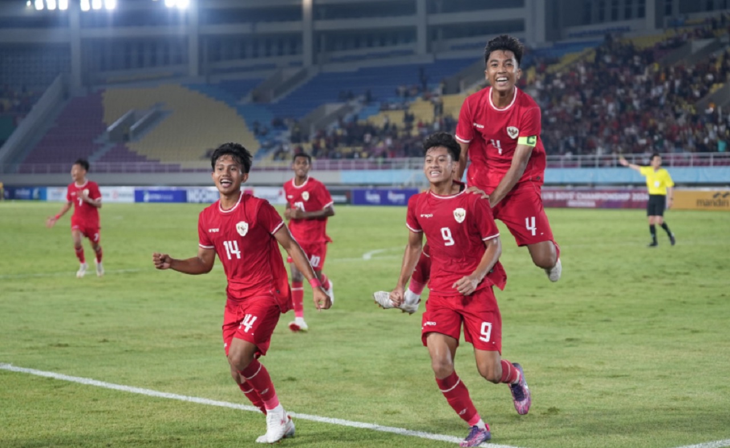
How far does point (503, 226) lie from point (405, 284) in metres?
29.0

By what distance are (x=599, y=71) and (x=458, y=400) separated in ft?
172

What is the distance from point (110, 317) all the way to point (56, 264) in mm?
9323

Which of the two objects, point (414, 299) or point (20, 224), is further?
point (20, 224)

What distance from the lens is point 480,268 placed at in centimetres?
690

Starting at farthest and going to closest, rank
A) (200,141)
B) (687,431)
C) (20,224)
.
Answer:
(200,141) > (20,224) > (687,431)

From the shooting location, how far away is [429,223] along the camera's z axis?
23.3ft

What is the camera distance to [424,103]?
214 ft

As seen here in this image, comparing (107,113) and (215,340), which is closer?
(215,340)

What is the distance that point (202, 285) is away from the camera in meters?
18.7

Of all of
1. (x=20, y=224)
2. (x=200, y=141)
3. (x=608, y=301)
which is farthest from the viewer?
(x=200, y=141)

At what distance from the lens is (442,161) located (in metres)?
7.03

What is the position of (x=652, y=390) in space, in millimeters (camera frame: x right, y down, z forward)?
(2506, 1453, 8828)

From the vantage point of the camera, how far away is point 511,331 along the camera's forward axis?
42.0 feet

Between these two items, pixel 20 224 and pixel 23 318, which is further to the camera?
pixel 20 224

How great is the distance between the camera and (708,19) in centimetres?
6203

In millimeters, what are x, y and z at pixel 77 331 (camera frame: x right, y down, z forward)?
(-3667, 1366, 12891)

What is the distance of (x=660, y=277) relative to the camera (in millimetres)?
19234

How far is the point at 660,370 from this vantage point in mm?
9844

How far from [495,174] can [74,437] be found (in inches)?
159

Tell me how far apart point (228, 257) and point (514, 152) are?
2.64 m

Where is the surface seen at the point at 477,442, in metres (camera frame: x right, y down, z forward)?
(0.76, 1.47, 6.83)

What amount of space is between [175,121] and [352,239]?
4708 cm
